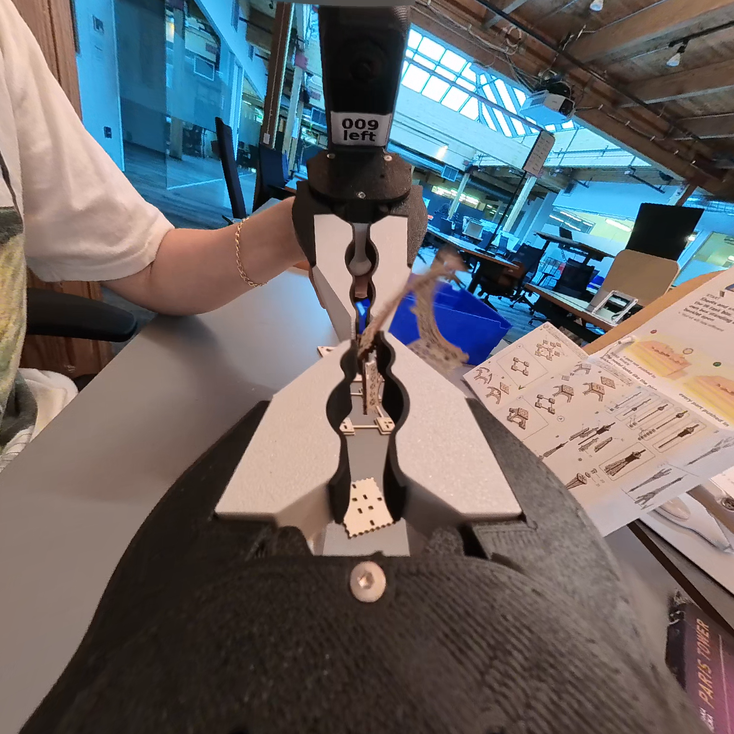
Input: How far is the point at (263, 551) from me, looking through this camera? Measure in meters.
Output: Approximately 0.060 m
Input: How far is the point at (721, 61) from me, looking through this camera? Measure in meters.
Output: Approximately 3.559 m
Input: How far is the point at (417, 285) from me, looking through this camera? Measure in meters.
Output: Approximately 0.151 m
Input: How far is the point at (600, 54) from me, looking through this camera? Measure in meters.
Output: Approximately 3.693 m
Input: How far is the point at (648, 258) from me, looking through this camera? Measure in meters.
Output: Approximately 1.588 m
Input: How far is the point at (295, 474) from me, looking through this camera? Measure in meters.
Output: Approximately 0.071 m
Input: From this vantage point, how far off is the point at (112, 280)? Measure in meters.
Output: Approximately 0.346 m
